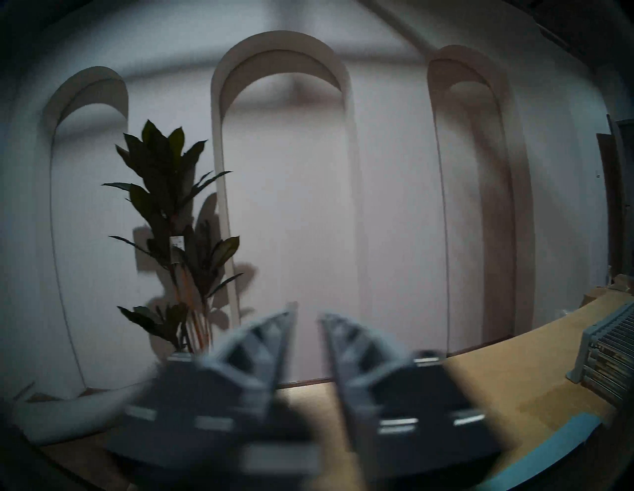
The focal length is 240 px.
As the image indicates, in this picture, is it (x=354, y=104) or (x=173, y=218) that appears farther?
(x=354, y=104)

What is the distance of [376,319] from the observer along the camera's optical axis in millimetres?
1411

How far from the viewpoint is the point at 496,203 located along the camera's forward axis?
166.1 centimetres

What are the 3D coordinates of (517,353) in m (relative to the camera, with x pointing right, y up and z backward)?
(0.395, -0.209, -0.387)

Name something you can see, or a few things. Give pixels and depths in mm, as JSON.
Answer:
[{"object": "potted plant", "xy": [175, 233], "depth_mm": 1144}]

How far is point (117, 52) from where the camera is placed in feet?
3.72

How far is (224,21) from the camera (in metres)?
1.20

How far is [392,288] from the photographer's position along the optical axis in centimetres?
141.0

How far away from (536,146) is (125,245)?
2.95m

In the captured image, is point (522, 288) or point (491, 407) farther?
point (522, 288)

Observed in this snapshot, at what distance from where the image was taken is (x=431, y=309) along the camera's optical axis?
144.3cm

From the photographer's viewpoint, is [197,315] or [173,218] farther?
[197,315]

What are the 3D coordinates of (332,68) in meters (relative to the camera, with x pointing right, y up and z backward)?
(0.136, 1.125, -1.427)

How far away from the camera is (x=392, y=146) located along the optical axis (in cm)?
136.3

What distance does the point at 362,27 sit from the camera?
1.30 meters

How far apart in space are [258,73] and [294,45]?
295 millimetres

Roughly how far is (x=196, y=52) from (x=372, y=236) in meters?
1.47

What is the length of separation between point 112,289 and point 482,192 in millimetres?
2647
